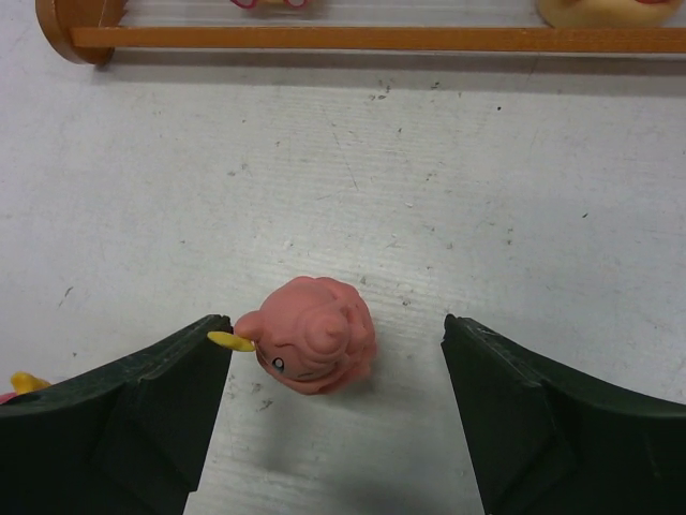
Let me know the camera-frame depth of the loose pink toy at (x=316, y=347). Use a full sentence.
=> Along the camera's viewing axis, the loose pink toy at (x=316, y=347) is 107 mm out.
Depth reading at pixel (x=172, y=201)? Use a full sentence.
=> Seen from the camera, pixel (x=172, y=201) lies at a depth of 206 mm.
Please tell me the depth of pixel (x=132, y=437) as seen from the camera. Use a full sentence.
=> The distance from the camera to pixel (x=132, y=437) is 80 mm.
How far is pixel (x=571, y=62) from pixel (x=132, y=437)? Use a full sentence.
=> The 3D distance between pixel (x=571, y=62) and pixel (x=132, y=437) comes to 221 mm.
